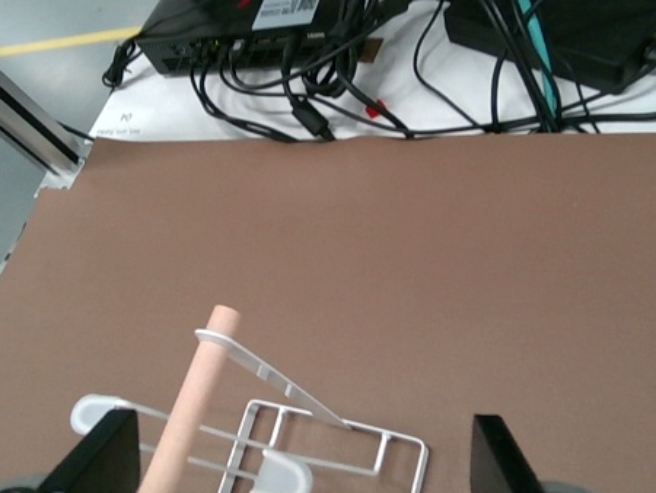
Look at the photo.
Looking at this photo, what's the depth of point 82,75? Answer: Around 225.5 cm
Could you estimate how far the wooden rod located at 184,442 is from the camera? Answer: Around 23.5 cm
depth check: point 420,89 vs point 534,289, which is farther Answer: Point 420,89
